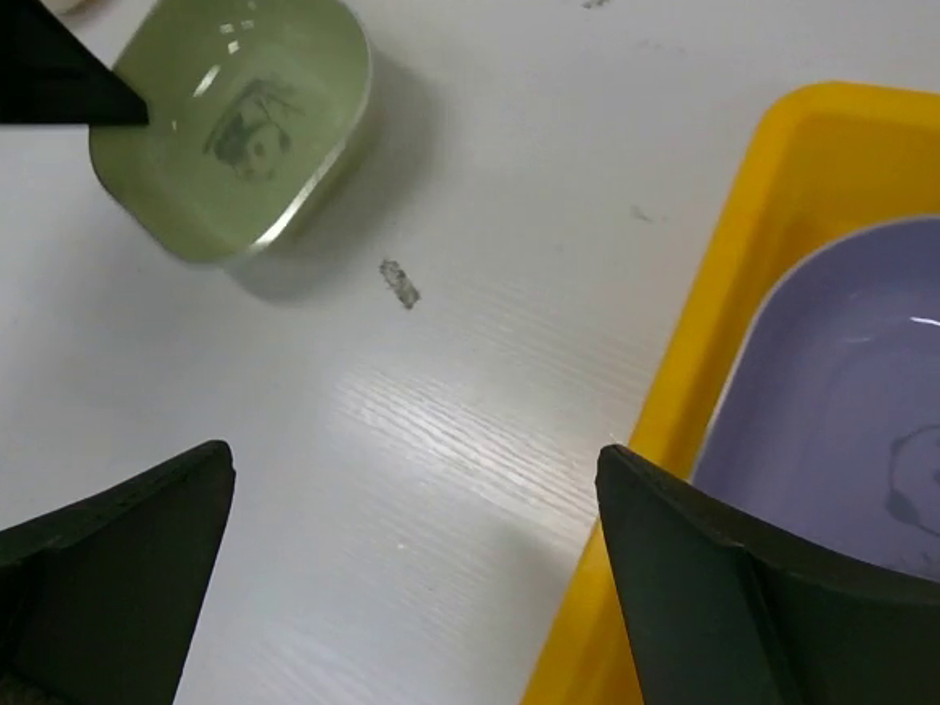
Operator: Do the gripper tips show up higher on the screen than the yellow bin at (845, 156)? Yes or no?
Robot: no
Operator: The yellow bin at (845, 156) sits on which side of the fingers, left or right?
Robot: right
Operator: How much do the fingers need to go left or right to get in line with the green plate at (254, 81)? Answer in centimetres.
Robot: left: 9.6 centimetres
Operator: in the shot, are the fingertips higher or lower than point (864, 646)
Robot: higher
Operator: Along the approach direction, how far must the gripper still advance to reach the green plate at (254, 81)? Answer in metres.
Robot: 0.265 metres
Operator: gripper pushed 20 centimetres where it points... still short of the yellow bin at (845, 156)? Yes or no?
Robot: no
